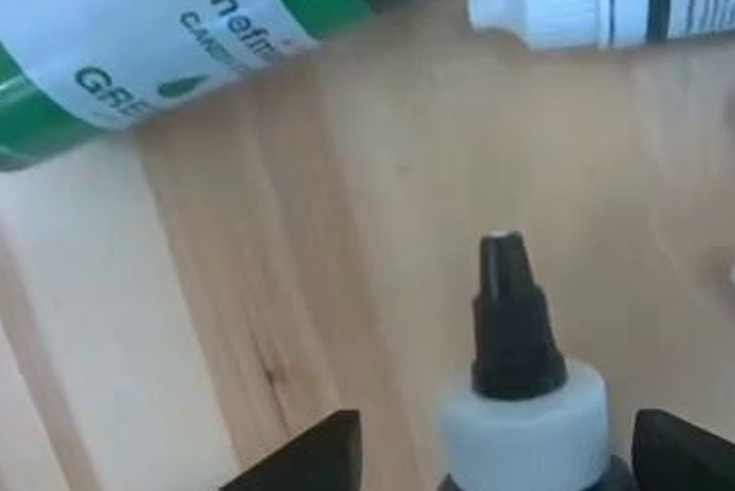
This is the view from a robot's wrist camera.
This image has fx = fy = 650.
From the lens, the black nozzle at (515,339) is about 9.8 cm away.
